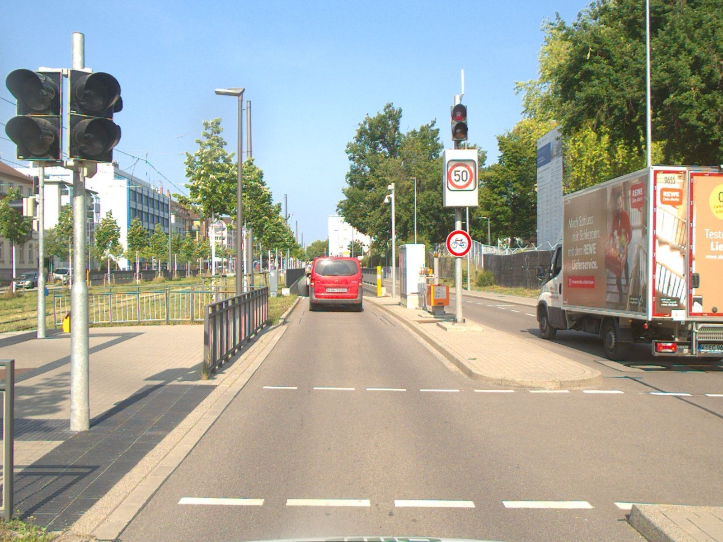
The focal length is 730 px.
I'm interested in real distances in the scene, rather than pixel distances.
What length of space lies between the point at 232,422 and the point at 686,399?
5391mm

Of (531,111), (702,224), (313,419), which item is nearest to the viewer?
(313,419)

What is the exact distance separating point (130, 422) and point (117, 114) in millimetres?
2780

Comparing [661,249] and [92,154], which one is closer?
[92,154]

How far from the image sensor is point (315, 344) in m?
14.2

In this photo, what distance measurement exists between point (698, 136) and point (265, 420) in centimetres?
3193

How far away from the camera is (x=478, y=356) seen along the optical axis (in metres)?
11.8

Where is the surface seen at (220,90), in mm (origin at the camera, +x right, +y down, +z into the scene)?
(-2626, -3208, 13521)

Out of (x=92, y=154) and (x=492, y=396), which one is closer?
(x=92, y=154)

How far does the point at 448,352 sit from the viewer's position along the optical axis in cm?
1276

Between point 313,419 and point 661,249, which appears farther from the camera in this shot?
point 661,249

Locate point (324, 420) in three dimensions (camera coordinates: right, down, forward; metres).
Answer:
(-0.37, 1.41, 7.25)

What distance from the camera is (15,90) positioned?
6.10 m

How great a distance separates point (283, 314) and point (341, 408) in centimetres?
1367

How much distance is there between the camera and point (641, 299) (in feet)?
37.7

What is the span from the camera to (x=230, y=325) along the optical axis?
1160 cm

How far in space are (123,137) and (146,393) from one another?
337 centimetres

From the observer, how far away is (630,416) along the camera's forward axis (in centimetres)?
771

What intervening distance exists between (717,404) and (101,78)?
7.46 meters

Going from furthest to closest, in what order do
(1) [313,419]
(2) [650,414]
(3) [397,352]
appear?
(3) [397,352], (2) [650,414], (1) [313,419]

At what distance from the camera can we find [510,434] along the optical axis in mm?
6799

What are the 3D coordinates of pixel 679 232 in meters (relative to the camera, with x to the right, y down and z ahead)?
(4.70, -0.54, 10.90)

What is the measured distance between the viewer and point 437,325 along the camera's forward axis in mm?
17449
